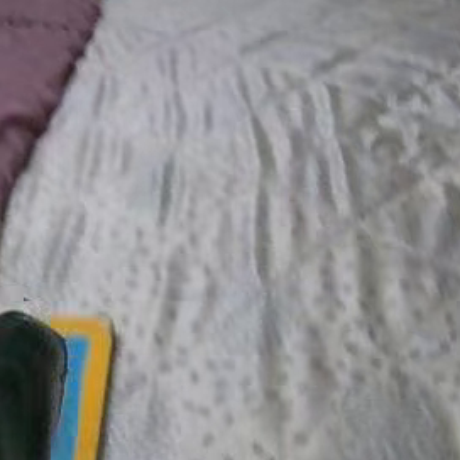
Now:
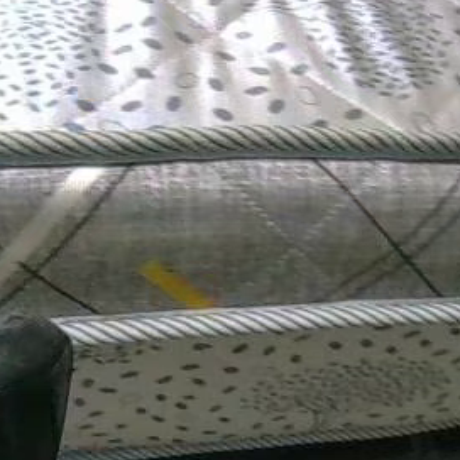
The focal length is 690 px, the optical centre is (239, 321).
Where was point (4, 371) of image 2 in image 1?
on the gripper
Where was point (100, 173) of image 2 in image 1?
out of view
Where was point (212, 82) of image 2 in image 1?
out of view
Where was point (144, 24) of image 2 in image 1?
out of view
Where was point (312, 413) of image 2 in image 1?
out of view
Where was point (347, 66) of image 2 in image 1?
out of view
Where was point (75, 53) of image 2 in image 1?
out of view
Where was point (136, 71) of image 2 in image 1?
out of view
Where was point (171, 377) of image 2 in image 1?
out of view
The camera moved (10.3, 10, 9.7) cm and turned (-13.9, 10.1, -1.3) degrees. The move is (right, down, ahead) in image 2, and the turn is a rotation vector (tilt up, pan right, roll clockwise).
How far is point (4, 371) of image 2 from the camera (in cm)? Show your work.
Same point in image 1: it moves with the camera, so can't triangulate
Estimated depth: about 7.6 cm
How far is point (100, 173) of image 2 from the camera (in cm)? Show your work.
Same point in image 1: out of view, so can't triangulate
Estimated depth: about 24.0 cm
